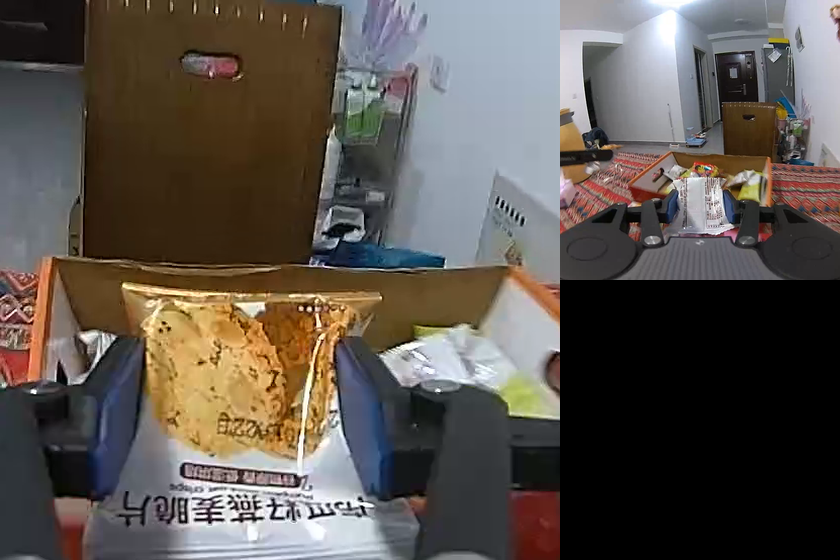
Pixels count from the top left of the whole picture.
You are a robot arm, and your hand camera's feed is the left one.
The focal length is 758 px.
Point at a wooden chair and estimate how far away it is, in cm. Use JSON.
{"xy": [209, 115], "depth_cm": 114.9}
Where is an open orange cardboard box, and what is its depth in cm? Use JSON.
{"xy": [528, 306], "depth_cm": 49.2}
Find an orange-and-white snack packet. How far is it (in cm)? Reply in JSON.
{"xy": [244, 407], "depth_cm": 12.8}
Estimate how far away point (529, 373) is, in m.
0.469
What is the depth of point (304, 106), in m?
1.173
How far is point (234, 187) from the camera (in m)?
1.175
